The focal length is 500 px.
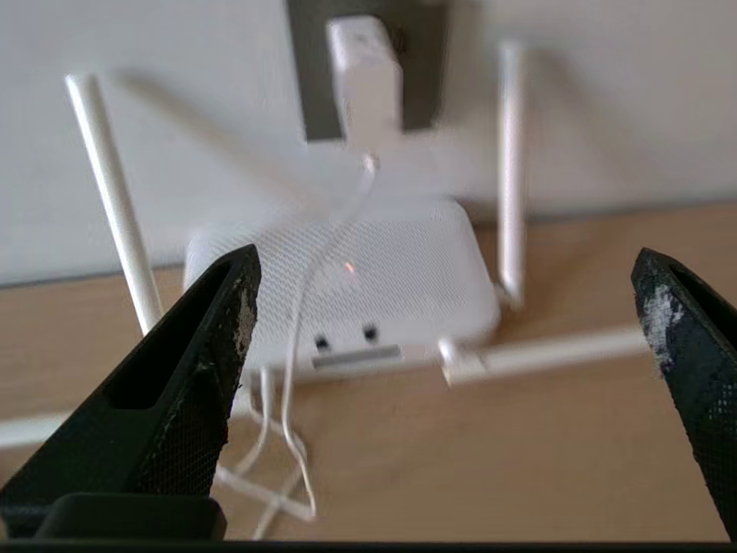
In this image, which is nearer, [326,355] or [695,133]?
[326,355]

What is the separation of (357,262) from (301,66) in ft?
0.42

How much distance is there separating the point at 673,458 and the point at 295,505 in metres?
0.22

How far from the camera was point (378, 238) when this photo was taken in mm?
353

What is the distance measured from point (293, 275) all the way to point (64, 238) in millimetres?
159

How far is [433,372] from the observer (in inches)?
12.71

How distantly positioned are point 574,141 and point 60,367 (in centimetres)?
39.7

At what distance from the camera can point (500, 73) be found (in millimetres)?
310

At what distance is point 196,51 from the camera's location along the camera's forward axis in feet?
0.91

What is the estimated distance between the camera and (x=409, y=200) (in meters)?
0.37

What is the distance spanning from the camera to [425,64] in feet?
0.95

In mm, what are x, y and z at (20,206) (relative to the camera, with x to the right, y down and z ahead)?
(-217, -44, 329)

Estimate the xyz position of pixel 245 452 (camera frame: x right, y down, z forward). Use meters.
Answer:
(-0.074, 0.106, 0.305)

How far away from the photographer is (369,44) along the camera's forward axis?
228 mm

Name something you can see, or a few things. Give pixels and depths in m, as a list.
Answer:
- adapter [364, 84]: 0.225 m
- wall socket [421, 68]: 0.292 m
- router [375, 284]: 0.331 m

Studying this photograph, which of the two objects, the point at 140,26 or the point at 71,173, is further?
the point at 71,173

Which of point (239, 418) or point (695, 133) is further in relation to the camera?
point (695, 133)

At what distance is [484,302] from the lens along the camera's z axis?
31.6cm
